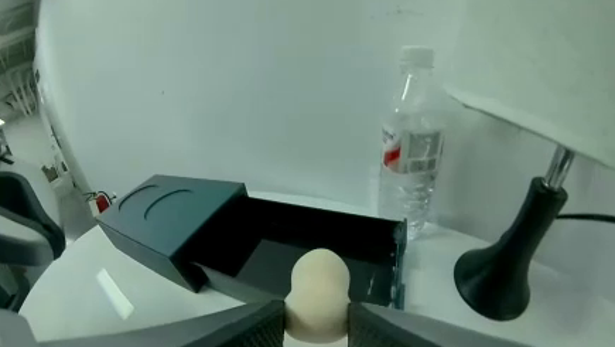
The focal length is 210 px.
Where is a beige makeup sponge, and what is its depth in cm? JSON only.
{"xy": [320, 292], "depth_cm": 11.6}
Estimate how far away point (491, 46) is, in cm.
7.3
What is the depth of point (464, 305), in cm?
19.3
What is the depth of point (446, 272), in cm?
23.0
